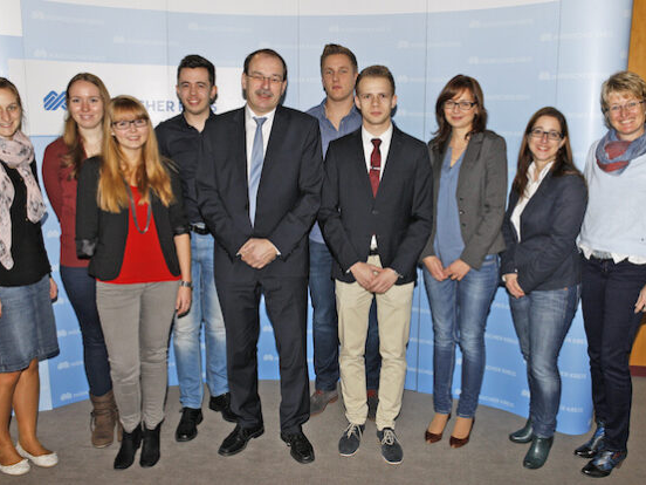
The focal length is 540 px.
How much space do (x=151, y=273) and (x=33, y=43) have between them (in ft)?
5.99

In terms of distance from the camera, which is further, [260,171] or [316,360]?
[316,360]

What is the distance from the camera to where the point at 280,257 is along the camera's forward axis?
2.92 meters

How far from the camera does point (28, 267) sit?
2.76 metres

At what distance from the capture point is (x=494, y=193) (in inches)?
117

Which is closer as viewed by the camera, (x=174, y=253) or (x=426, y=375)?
(x=174, y=253)

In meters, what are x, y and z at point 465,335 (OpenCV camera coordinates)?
(0.81, 0.53, 3.13)

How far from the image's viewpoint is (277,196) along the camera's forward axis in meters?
2.90

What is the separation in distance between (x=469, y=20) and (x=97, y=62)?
8.28 feet

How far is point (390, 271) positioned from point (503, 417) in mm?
1528

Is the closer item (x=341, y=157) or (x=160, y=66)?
(x=341, y=157)

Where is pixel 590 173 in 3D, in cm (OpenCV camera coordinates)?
(145, -37, 296)

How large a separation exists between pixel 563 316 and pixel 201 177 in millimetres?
2084

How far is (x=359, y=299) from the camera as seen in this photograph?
3067 millimetres

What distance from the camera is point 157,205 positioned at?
2.74 meters

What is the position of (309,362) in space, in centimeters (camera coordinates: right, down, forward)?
(-11, 95, 431)

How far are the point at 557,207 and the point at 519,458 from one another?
4.74ft

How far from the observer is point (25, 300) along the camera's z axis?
2758 mm

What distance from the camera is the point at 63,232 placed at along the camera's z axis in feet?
10.0

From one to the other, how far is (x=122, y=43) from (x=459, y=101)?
2338mm

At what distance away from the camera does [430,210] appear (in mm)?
3022
